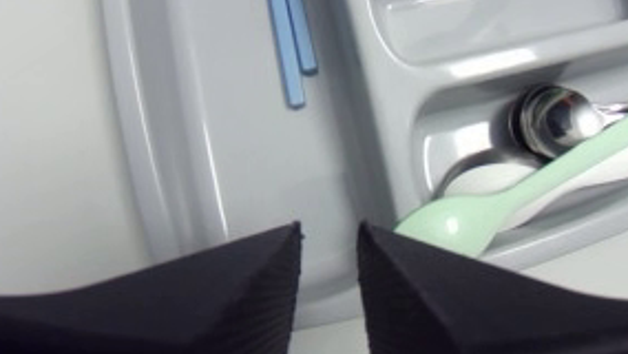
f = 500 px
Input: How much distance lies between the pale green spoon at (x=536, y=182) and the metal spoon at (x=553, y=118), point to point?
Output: 2.7 cm
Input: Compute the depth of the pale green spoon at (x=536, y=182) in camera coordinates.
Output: 17.2 cm
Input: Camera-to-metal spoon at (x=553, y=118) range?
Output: 17.6 cm
